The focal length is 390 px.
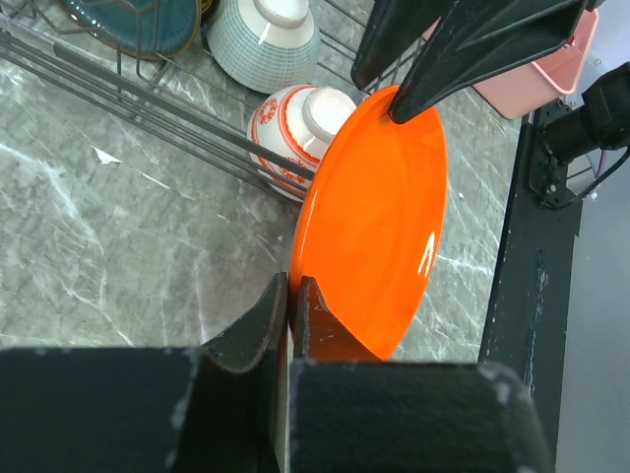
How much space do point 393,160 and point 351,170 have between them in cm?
3.4

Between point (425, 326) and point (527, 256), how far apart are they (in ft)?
0.627

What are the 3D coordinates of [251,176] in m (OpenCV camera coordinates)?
(-0.058, -0.058, 0.363)

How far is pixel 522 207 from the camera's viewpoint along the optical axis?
50.9cm

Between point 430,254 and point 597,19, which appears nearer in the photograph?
point 430,254

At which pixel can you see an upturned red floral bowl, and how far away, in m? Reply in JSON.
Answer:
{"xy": [295, 128], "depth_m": 0.312}

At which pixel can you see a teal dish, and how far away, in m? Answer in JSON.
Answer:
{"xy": [138, 20], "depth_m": 0.301}

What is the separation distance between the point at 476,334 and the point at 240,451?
1.385ft

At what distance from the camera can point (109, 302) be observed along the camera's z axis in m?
0.289

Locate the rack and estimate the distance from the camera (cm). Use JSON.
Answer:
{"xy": [148, 95], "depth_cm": 34.2}

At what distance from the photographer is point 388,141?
185 mm

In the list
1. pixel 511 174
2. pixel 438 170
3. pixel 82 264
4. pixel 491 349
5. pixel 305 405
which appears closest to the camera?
pixel 305 405

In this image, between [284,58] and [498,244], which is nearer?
[284,58]

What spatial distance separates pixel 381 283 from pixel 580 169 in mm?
537

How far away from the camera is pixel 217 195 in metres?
0.345

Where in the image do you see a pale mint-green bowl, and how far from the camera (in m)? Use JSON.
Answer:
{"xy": [266, 39], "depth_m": 0.330}

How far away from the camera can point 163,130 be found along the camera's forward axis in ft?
1.118

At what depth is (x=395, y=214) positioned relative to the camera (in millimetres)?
207

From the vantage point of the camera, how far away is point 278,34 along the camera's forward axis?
0.331 metres

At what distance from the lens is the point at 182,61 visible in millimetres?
365

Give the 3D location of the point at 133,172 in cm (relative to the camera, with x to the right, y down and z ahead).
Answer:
(-15.1, -5.5, 32.1)
